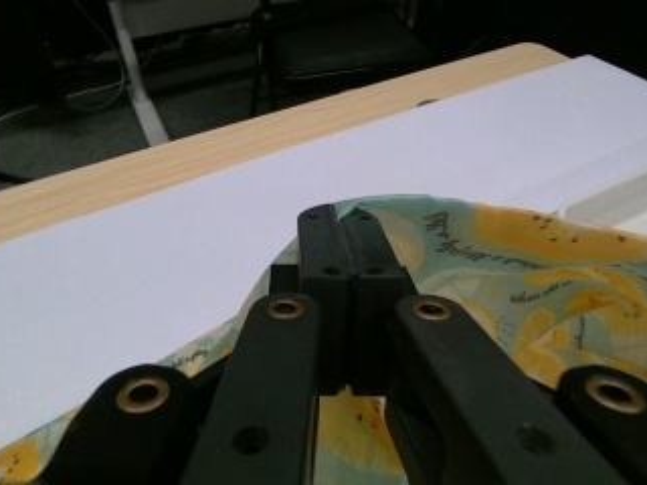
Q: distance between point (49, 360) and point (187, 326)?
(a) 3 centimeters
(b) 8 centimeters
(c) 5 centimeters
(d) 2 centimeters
(b)

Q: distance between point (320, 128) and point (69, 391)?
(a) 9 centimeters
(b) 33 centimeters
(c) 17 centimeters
(b)

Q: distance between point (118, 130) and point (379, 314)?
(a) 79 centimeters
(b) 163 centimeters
(b)

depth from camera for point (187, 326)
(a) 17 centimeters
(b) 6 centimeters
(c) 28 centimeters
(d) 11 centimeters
(c)

